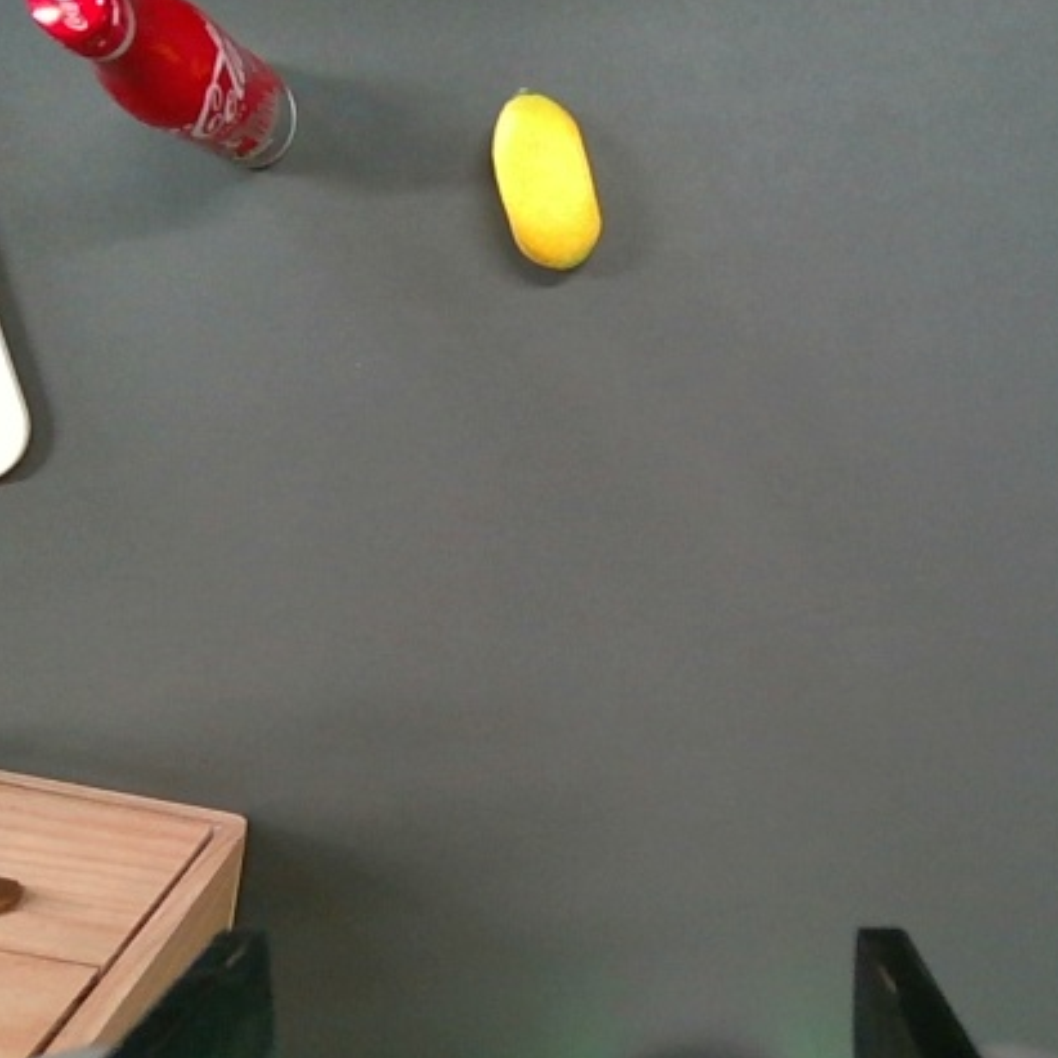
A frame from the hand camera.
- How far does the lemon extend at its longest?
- about 3.4 inches
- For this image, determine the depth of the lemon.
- about 19.1 inches
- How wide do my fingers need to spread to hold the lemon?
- about 1.9 inches
